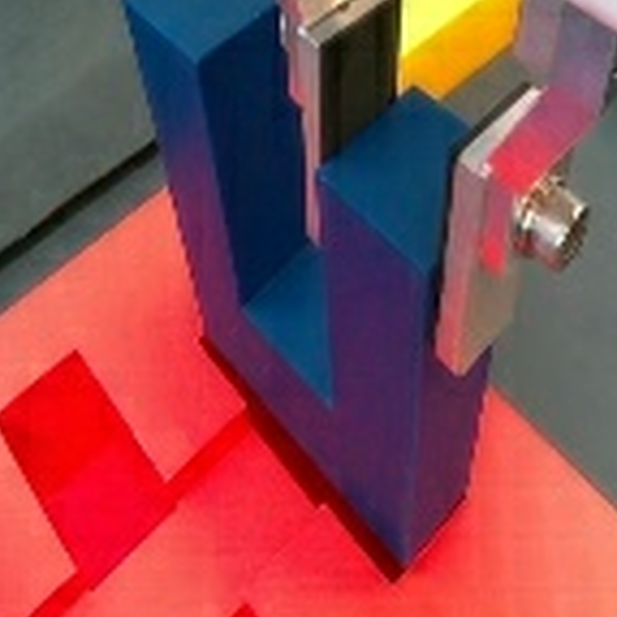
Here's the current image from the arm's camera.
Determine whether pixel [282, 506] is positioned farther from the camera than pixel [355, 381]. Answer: yes
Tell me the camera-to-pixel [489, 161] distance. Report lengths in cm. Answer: about 11 centimetres
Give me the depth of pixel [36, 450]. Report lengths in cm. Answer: about 27 centimetres
